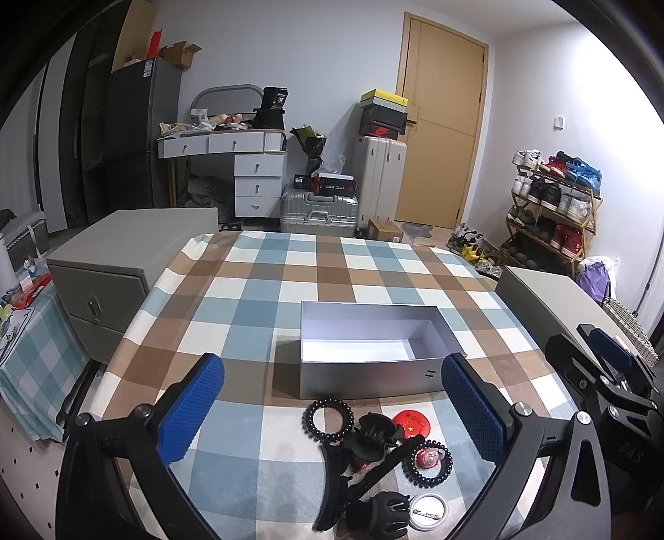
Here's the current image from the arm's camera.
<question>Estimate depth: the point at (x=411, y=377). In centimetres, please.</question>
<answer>25.1 centimetres or so.</answer>
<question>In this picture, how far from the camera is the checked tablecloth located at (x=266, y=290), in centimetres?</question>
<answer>Roughly 42.1 centimetres from the viewpoint.</answer>
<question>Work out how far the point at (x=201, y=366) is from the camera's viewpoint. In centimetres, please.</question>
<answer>8.9 centimetres or so.</answer>
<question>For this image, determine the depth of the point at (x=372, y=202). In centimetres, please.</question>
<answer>Looks like 170.3 centimetres.</answer>
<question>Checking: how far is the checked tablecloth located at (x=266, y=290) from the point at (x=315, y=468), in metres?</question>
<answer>My estimate is 0.296 metres.</answer>
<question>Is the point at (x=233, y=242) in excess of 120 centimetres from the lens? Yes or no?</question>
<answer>no</answer>
